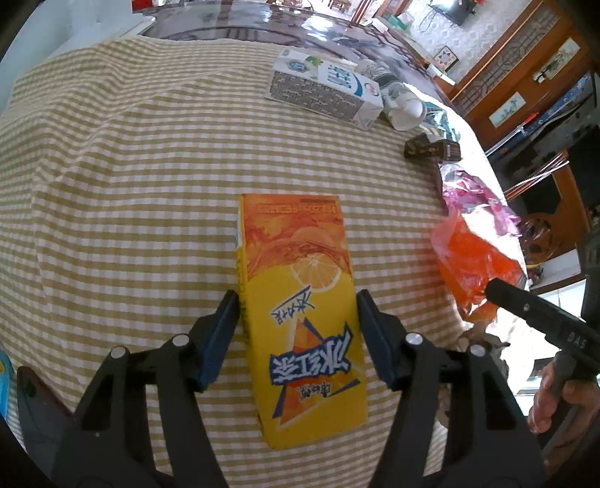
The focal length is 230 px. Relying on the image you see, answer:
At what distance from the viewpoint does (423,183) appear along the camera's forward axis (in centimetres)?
21.5

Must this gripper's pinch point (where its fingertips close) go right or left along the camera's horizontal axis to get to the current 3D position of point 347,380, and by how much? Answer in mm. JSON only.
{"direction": "right", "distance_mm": 24}

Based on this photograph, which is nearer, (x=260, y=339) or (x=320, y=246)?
(x=260, y=339)

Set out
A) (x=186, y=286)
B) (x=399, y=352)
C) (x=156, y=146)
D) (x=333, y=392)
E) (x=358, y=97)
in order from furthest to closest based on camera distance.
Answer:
(x=358, y=97)
(x=156, y=146)
(x=186, y=286)
(x=333, y=392)
(x=399, y=352)

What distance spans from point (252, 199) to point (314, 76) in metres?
0.139

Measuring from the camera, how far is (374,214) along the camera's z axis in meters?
0.179

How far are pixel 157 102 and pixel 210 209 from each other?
12.7cm

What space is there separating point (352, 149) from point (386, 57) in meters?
0.356

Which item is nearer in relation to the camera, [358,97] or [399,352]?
[399,352]

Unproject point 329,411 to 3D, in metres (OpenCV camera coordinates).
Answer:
(0.015, 0.084, 0.086)

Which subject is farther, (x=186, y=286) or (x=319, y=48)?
(x=319, y=48)

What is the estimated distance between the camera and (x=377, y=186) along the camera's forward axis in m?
0.191

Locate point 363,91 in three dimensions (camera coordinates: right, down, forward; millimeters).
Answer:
(61, -137, 183)

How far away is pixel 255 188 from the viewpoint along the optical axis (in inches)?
6.16

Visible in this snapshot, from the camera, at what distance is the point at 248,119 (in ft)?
0.580

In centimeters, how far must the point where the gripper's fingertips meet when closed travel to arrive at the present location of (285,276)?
3.1

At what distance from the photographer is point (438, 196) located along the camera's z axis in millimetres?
216

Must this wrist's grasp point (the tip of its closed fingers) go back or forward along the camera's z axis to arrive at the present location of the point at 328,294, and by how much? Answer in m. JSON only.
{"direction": "back", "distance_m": 0.024}

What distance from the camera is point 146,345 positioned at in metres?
0.103

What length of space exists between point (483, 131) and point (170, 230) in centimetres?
263.9

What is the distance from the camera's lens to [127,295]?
0.108m

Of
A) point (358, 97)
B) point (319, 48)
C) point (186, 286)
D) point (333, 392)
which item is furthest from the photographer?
point (319, 48)

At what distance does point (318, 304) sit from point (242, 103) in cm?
18.1

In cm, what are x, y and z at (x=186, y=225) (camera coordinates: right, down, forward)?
(-7.1, -0.7, 13.4)

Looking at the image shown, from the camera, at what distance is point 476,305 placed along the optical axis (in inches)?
5.44

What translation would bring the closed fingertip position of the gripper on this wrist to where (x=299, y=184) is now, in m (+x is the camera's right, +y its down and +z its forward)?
(0.000, -0.072, 0.037)

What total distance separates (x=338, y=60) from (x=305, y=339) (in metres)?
0.351
